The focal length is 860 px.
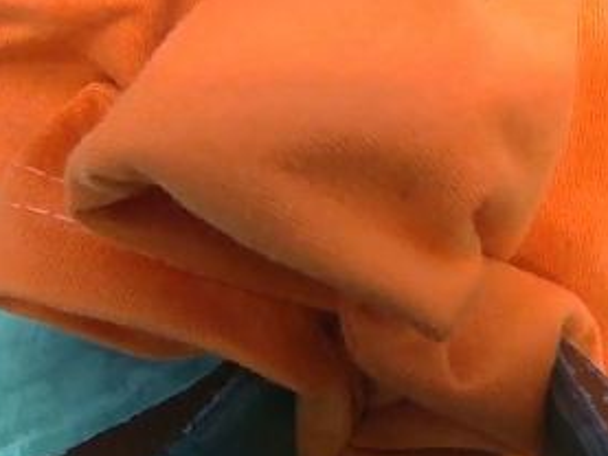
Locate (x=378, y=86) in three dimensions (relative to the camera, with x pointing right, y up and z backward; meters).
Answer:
(0.009, 0.016, -0.100)

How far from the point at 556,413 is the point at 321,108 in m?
0.050

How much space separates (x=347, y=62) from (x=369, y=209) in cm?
1.7

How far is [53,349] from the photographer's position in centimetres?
14.0

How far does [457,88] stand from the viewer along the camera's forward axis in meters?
0.101

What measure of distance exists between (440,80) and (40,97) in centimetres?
5.7

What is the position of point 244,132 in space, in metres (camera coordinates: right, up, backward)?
(-0.006, 0.011, -0.098)

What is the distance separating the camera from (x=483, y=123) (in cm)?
10.2

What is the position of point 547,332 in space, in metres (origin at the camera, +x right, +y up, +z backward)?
(0.035, -0.015, -0.120)

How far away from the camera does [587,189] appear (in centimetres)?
12.4

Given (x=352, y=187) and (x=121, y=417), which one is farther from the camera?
(x=121, y=417)

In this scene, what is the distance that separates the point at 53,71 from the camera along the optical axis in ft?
0.408

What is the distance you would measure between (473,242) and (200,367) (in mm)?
59

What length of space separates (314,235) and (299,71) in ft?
0.063

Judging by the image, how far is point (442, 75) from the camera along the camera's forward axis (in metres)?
0.101

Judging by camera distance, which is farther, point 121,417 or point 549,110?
point 121,417

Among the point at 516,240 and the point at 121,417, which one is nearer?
the point at 516,240

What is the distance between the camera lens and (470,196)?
0.103m

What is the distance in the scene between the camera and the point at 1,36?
0.120 m

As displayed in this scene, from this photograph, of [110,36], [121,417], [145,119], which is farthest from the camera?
[121,417]

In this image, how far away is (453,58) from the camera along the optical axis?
0.333ft

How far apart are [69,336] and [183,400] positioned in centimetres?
3.8

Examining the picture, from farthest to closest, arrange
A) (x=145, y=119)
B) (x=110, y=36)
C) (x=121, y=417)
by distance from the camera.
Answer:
1. (x=121, y=417)
2. (x=110, y=36)
3. (x=145, y=119)
